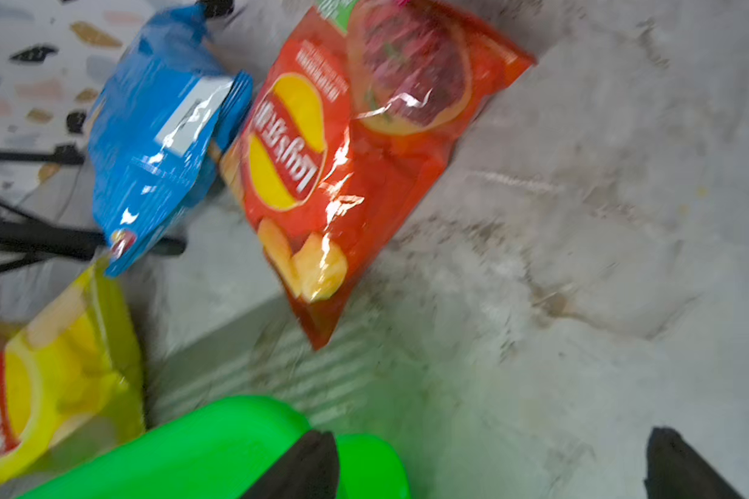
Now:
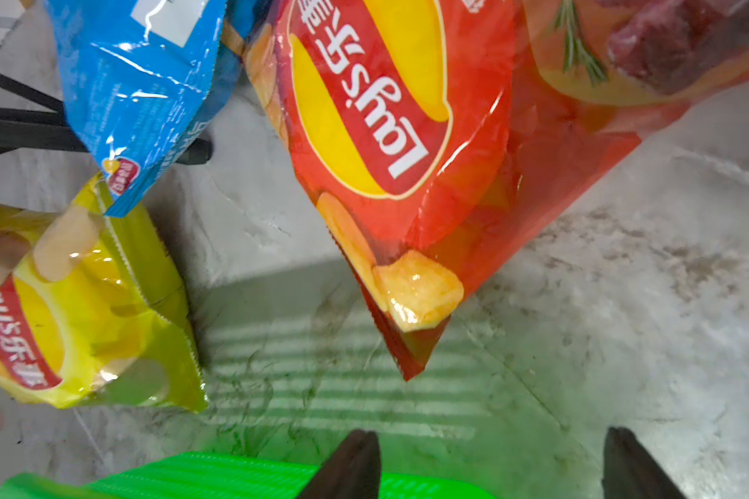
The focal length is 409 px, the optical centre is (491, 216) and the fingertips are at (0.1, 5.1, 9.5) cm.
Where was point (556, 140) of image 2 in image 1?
[380, 157]
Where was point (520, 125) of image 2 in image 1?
[358, 147]
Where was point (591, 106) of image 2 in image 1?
[392, 136]
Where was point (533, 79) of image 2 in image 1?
[360, 124]
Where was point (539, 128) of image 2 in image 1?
[369, 150]
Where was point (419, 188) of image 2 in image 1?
[313, 191]
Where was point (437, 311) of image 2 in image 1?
[330, 281]
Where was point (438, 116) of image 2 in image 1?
[320, 149]
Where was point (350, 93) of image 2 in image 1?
[279, 153]
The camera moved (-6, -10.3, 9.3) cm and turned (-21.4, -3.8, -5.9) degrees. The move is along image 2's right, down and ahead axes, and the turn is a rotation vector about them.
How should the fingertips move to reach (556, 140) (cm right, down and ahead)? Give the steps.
In image 1: (380, 157)
Lens distortion: small
Corrected for the turn = (380, 157) rotated by (21.4, 3.8, 5.9) degrees = (411, -26)
Disparity in y = -26 - 140 = -166 px
Pixels from centre = -26 - 216 = -242 px
Depth = (focal length × move down - pixels from centre × move ahead) / disparity = (409 × (-10.3) - (-242) × 9.3) / (-166) = (-4212.7 - (-2250.6)) / (-166) = -1962.1 / (-166) = 11.8 cm
Right of the camera = (x - centre x) × depth / focal length = (556 - 491) × 11.8 / 409 = 1.9 cm
Down from the camera = (y - centre y) × depth / focal length = (140 - 216) × 11.8 / 409 = -2.2 cm
From the fingertips = (right, down, depth) - fingertips = (1.9, -2.2, 11.8) - (0.1, 5.1, 9.5) = (1.8, -7.3, 2.3) cm
Between the fingers? no
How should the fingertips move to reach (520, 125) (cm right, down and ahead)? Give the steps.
In image 1: (358, 147)
Lens distortion: small
Corrected for the turn = (358, 147) rotated by (21.4, 3.8, 5.9) degrees = (387, -41)
Disparity in y = -41 - 125 = -166 px
Pixels from centre = -41 - 216 = -257 px
Depth = (focal length × move down - pixels from centre × move ahead) / disparity = (409 × (-10.3) - (-257) × 9.3) / (-166) = (-4212.7 - (-2390.1)) / (-166) = -1822.6 / (-166) = 11.0 cm
Right of the camera = (x - centre x) × depth / focal length = (520 - 491) × 11.0 / 409 = 0.8 cm
Down from the camera = (y - centre y) × depth / focal length = (125 - 216) × 11.0 / 409 = -2.4 cm
From the fingertips = (right, down, depth) - fingertips = (0.8, -2.4, 11.0) - (0.1, 5.1, 9.5) = (0.7, -7.5, 1.5) cm
Between the fingers? no
